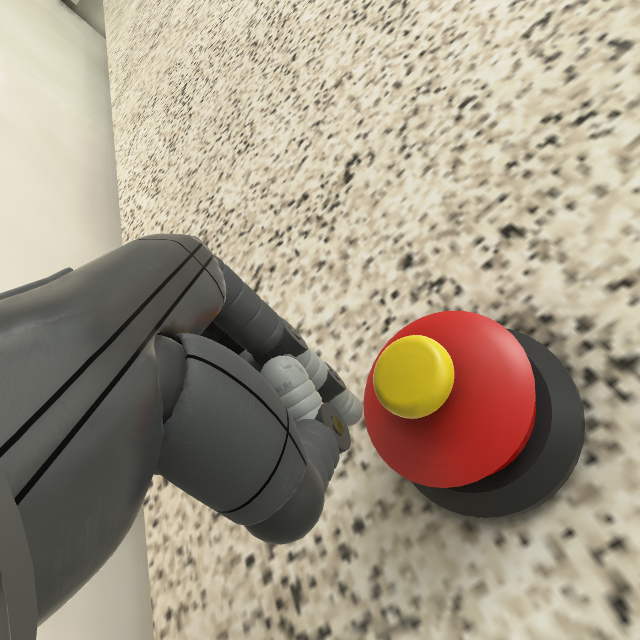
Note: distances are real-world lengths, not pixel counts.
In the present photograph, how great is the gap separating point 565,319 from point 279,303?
17.8 centimetres

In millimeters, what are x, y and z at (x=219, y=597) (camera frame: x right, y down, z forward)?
(-54, 150, 241)

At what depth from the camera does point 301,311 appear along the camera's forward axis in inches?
11.36

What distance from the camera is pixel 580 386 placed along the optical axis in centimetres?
17.2

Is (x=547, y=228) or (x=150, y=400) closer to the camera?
(x=150, y=400)

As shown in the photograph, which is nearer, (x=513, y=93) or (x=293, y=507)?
(x=293, y=507)

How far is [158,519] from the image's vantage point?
29.7cm

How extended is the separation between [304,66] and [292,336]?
378mm

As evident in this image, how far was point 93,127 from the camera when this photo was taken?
1188 millimetres

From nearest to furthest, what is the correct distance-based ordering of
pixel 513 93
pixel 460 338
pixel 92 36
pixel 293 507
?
pixel 293 507
pixel 460 338
pixel 513 93
pixel 92 36

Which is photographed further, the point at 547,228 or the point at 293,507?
the point at 547,228

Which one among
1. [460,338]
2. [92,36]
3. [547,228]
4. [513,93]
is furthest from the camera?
[92,36]

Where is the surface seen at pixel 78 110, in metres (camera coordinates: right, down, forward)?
(-0.646, -0.561, 1.190)

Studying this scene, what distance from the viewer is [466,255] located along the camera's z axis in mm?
227

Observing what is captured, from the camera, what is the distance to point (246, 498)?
0.08 meters

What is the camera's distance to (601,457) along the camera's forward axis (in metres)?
0.16

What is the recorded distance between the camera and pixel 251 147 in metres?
0.42

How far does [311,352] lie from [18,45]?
4.947 feet

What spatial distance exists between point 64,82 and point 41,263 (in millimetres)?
877

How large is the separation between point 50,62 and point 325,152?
53.55 inches

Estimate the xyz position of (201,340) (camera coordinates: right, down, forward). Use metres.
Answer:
(-0.022, 0.004, 0.081)

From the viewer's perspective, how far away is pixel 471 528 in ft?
0.58

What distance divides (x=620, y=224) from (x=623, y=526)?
118 mm
